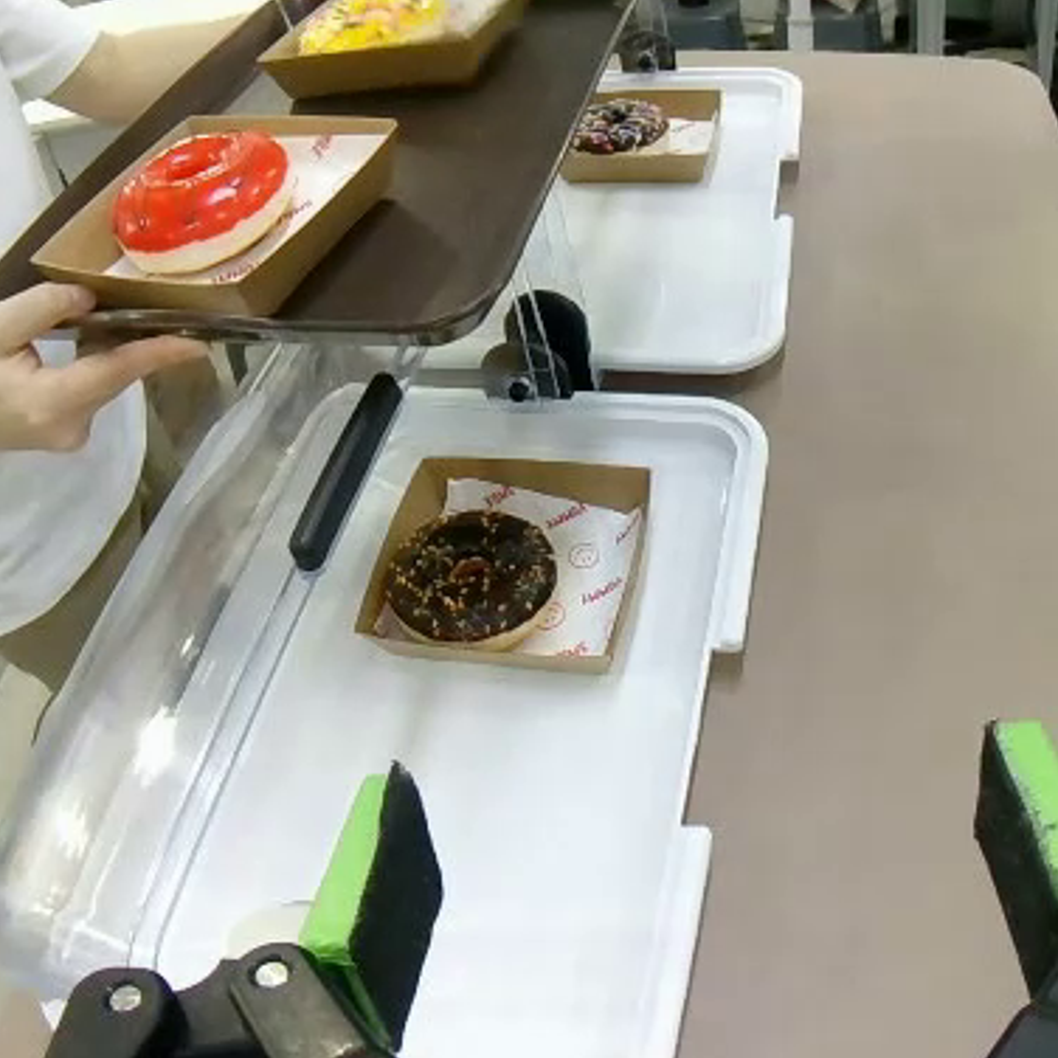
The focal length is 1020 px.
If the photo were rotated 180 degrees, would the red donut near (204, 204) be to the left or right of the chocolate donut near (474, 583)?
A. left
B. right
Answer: B.
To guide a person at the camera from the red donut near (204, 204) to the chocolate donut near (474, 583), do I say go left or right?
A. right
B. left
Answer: A.
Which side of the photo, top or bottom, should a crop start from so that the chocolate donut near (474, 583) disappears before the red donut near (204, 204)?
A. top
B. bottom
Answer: B.
